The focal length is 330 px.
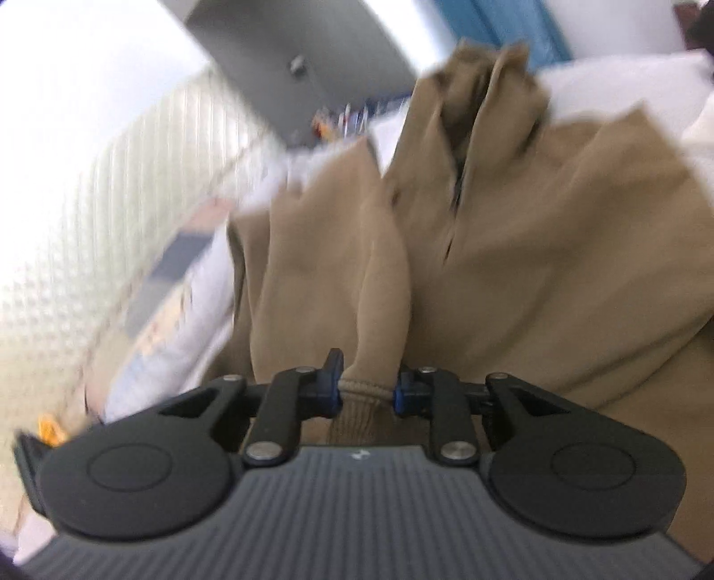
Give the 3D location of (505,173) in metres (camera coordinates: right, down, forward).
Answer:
(0.170, -0.122, 0.350)

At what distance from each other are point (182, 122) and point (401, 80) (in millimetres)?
898

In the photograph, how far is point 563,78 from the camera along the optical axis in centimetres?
42.3

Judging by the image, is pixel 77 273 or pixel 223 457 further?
pixel 77 273

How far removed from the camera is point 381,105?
130.7 cm

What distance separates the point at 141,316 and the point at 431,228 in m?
0.729

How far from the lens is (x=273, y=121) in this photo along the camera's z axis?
1.236 meters

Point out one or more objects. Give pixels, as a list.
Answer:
- ribbed sleeve cuff [365, 389]

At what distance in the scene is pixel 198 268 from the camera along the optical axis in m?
0.631

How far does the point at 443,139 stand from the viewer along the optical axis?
0.402 m

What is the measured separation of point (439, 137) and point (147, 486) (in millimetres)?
443

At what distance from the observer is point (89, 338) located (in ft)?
2.243

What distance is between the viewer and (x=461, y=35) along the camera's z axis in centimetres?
160.2

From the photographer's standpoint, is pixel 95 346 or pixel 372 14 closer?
pixel 95 346

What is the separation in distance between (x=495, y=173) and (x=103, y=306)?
98.2 cm

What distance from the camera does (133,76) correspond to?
2.689ft

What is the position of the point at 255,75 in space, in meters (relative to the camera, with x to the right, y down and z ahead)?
(-0.447, -0.861, 1.174)

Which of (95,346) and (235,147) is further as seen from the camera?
(235,147)
